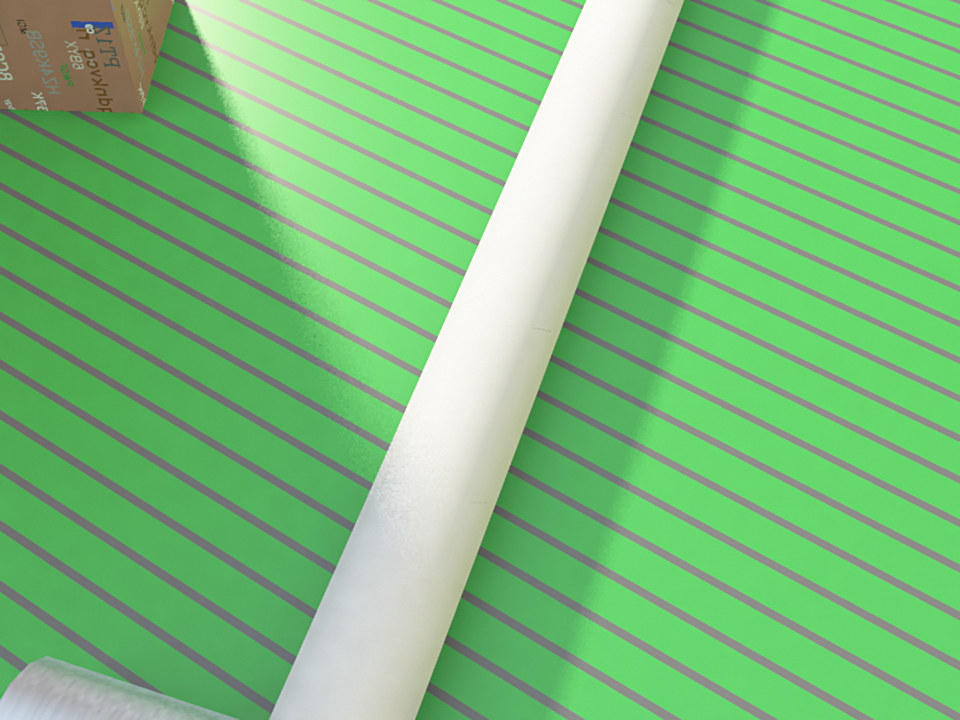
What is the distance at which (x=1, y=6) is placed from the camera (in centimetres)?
32.8

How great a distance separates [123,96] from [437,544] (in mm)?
168

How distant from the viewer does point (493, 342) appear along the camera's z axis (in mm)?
277

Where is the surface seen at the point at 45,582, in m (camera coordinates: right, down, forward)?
(-0.090, 0.046, 0.273)

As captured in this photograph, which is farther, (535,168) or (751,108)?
(751,108)

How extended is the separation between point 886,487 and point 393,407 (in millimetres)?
109

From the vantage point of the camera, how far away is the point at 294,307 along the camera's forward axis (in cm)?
31.6

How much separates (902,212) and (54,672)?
226 millimetres

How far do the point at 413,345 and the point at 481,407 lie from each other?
1.78 inches

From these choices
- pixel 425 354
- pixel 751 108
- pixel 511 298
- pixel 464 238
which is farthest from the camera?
pixel 751 108

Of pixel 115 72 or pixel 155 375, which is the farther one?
pixel 115 72

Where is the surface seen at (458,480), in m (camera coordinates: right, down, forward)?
(-0.004, 0.024, 0.259)

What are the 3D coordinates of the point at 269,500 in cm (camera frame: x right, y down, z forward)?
(-4.5, 3.0, 28.4)

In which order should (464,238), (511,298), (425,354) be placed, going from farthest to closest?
(464,238) > (425,354) > (511,298)

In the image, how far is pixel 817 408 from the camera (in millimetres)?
298

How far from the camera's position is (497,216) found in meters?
0.30

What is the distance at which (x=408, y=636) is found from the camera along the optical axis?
24.1 cm

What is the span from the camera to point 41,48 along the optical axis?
13.33 inches

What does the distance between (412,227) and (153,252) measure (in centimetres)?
6.4

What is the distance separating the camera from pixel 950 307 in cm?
31.5

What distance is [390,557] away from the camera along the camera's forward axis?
24.8cm

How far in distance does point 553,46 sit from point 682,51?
0.118ft
